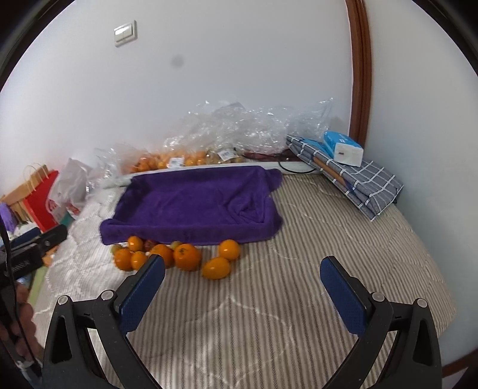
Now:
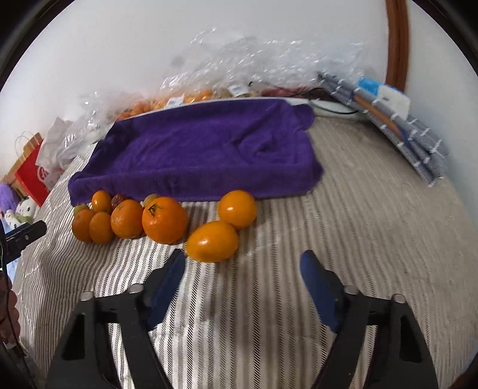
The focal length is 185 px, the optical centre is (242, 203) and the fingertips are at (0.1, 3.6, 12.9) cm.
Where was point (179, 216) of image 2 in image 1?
[196, 255]
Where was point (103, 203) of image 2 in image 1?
[137, 245]
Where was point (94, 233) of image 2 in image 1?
[136, 266]
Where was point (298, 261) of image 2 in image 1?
[265, 277]
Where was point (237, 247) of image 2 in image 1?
[230, 270]
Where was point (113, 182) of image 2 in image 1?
[143, 230]
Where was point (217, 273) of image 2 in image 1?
[219, 285]
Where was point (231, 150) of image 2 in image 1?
[223, 210]
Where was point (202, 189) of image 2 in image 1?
[207, 238]
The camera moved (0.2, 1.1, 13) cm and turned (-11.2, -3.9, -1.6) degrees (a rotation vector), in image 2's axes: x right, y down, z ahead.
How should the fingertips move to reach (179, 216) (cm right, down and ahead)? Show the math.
Match in image 1: (196, 255)
Lens distortion: small
Corrected for the turn = (196, 255) rotated by (11.2, 3.9, 1.6) degrees = (210, 216)
Disparity in x = 210 − 179 = 31 px
Pixels from centre = 210 − 242 = -32 px
Depth = (focal length × move right − pixels from centre × move ahead) / disparity = (185 × 0.2 − (-32) × 13) / 31 = (37 − (-416)) / 31 = 453 / 31 = 14.6 cm
Right of the camera ≈ -5.2 cm
Down from the camera ≈ 1.1 cm
From the fingertips = (right, down, depth) − fingertips = (-5.2, 1.1, 14.6) − (0.1, 3.6, 12.9) = (-5.3, -2.5, 1.7) cm
Between the fingers? no
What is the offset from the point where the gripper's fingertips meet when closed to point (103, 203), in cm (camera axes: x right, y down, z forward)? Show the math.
Match in image 1: (137, 245)
Lens distortion: too large to triangulate
Depth by eye ≈ 17.8 cm
Right of the camera ≈ -17.1 cm
Down from the camera ≈ 0.0 cm
From the fingertips = (right, down, depth) − fingertips = (-17.1, 0.0, 17.8) − (0.1, 3.6, 12.9) = (-17.2, -3.6, 4.9) cm
Between the fingers? no
